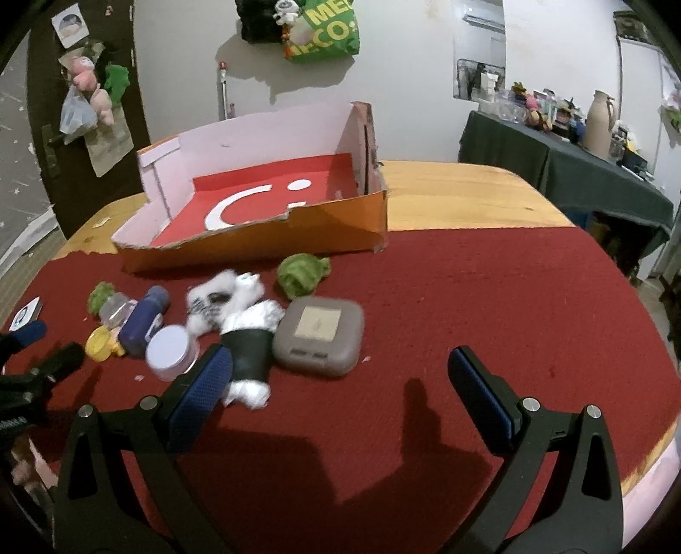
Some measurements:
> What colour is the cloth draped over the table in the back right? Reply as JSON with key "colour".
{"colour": "dark green"}
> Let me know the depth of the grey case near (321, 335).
Around 0.138 meters.
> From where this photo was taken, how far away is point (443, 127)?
1.097 meters, roughly.
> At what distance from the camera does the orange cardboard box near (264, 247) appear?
About 0.203 meters.
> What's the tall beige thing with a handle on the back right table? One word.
Jug
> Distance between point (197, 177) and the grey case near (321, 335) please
About 0.355 meters, straight-line.
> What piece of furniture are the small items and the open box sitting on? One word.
Table
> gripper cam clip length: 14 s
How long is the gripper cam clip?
The gripper cam clip is 14 s long.
